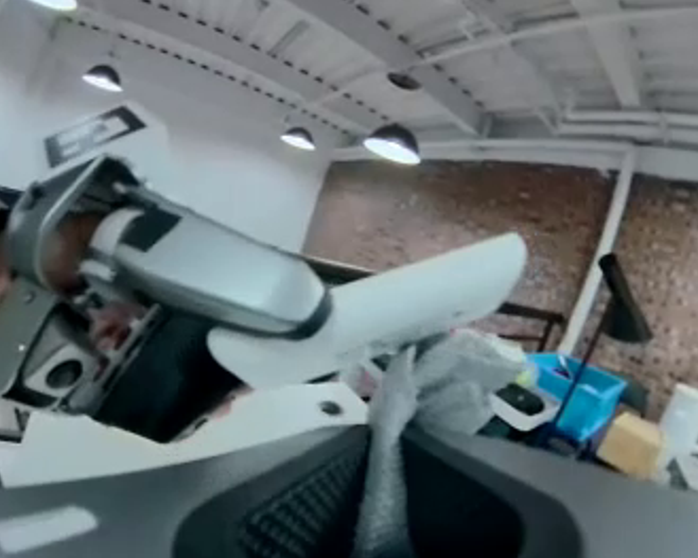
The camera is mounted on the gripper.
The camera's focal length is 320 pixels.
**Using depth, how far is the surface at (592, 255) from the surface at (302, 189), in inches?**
~211.7 in

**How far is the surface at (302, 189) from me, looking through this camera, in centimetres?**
~637.5 cm

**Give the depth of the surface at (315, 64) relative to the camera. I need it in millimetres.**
~3610 mm

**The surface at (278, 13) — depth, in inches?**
~103.3 in

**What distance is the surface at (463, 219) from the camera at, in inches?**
~135.5 in

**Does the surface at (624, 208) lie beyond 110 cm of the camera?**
yes

